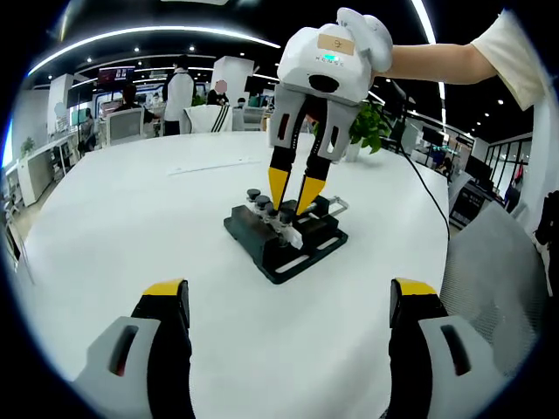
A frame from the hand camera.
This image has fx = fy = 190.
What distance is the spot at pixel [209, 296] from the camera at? about 16.2 cm
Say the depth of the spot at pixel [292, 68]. about 10.3 cm
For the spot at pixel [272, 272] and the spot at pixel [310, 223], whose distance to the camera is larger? the spot at pixel [310, 223]
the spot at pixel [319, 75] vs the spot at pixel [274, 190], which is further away the spot at pixel [274, 190]
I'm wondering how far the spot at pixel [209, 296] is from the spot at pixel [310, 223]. about 17.2 cm
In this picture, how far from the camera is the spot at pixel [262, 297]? about 17.7 cm
